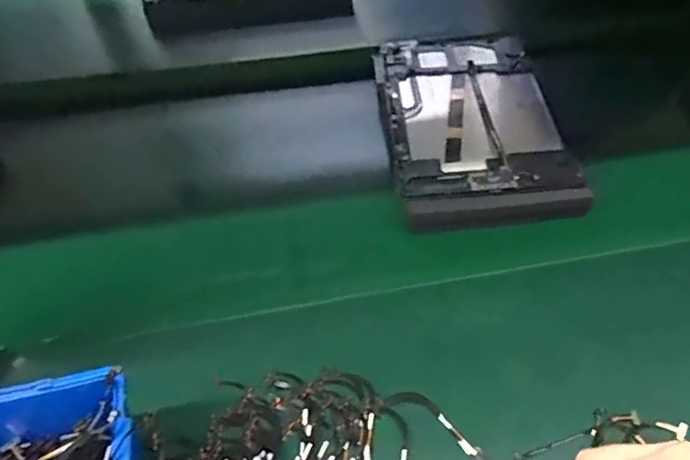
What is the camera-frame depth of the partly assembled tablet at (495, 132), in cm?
55.9
